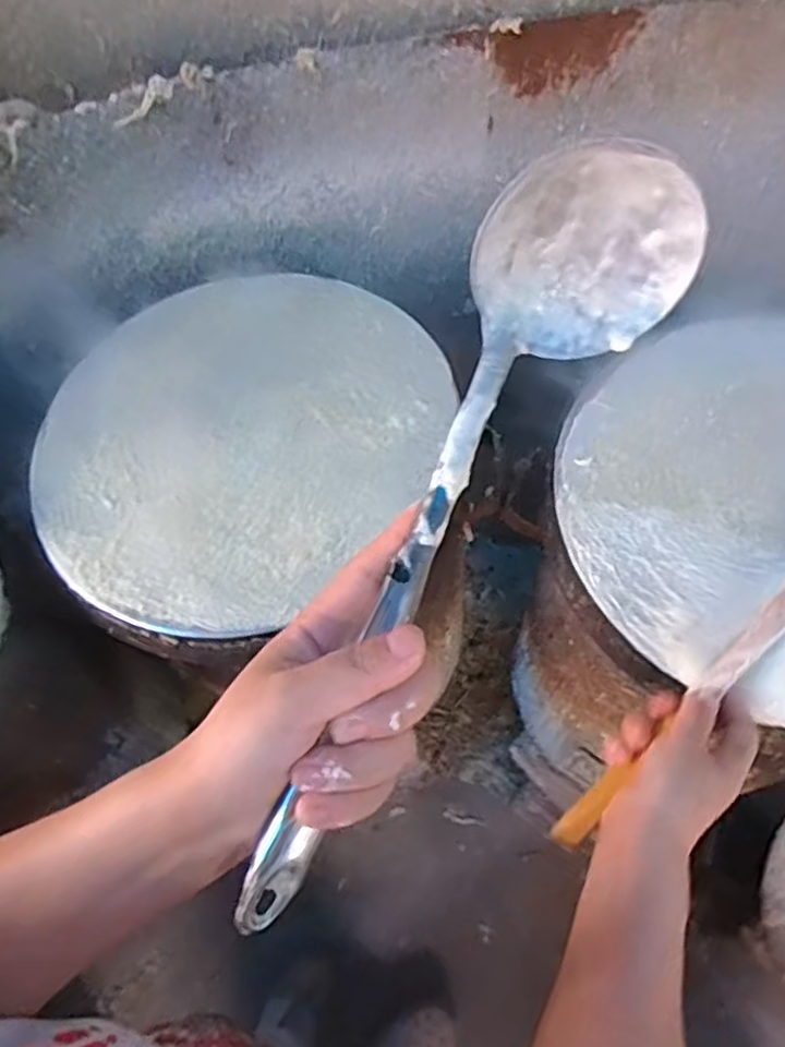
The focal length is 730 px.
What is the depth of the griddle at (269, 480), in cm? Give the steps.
Endpoints: (32, 455), (439, 455)
Actual size ≈ 36.1 cm
Size in the image = 439 - 32 = 407 px
Depth = focal length × actual size / size in the image = 730 × 36.1 / 407 = 64.7 cm
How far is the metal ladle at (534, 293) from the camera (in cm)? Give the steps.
Endpoints: (702, 193), (234, 912)
Actual size ≈ 34.7 cm
Size in the image = √((702 - 234)² + (912 - 193)²) = 858 px
Depth = focal length × actual size / size in the image = 730 × 34.7 / 858 = 29.5 cm
